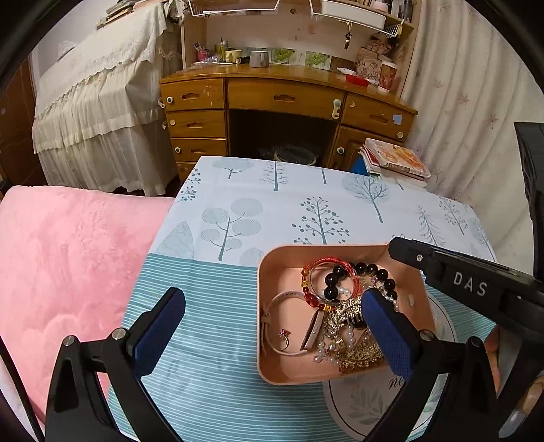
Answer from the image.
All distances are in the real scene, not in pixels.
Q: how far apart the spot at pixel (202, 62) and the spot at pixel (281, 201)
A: 44.0 inches
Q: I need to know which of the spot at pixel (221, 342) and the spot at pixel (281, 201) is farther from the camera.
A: The spot at pixel (281, 201)
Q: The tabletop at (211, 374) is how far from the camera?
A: 6.3 inches
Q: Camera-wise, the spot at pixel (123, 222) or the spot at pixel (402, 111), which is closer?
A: The spot at pixel (123, 222)
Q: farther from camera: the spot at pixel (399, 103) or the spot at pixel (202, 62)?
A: The spot at pixel (202, 62)
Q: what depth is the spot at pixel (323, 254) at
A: 8.4 inches
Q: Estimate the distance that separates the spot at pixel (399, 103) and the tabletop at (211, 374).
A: 41.5 inches
